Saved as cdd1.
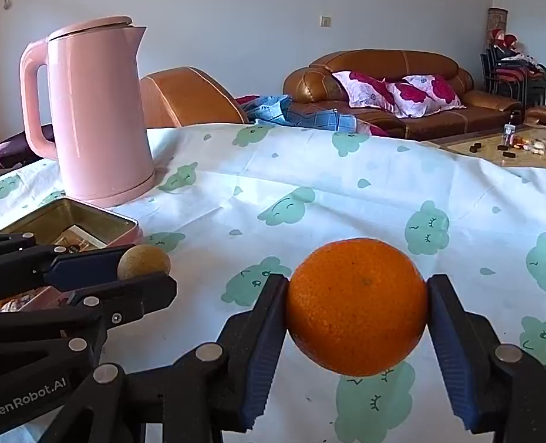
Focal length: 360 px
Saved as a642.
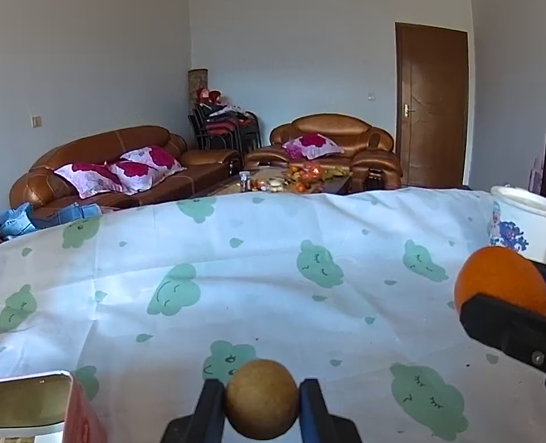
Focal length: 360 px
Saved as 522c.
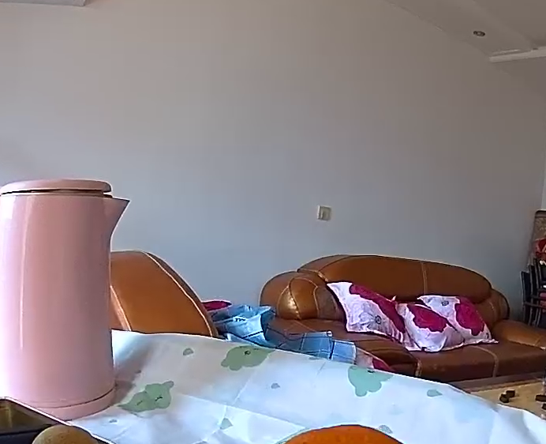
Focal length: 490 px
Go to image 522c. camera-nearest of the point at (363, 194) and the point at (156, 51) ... point at (156, 51)
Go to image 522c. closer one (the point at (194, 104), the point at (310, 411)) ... point at (310, 411)
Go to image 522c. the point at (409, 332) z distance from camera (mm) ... 2534
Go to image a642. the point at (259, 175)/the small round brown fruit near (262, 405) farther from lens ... point at (259, 175)
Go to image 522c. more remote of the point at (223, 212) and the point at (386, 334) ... point at (223, 212)
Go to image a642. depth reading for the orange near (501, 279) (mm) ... 117
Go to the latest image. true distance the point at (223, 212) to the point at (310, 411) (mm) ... 2431
